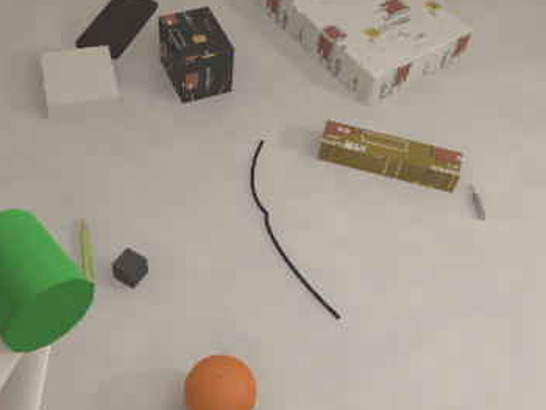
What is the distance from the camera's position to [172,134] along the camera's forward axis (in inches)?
39.95

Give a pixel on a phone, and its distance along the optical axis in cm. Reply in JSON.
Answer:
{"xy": [117, 24], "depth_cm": 113.5}

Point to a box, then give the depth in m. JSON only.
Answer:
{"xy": [80, 83], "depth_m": 1.016}

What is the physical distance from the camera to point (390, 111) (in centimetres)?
108.5

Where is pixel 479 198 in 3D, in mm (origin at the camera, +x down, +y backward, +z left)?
(-9, -987, -282)

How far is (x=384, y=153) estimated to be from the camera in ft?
3.21

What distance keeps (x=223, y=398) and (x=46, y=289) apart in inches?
14.73

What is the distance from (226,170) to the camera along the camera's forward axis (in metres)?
0.98

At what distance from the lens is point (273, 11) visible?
1.17 metres

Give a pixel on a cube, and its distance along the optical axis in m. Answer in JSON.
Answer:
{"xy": [130, 268], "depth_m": 0.841}

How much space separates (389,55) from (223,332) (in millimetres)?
497

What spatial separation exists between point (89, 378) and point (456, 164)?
1.796 feet

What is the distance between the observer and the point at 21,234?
1.322 ft

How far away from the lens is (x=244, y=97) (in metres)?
1.07

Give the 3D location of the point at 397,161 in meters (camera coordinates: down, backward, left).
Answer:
(-0.059, -0.976, -0.168)

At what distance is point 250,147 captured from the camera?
1.01 metres
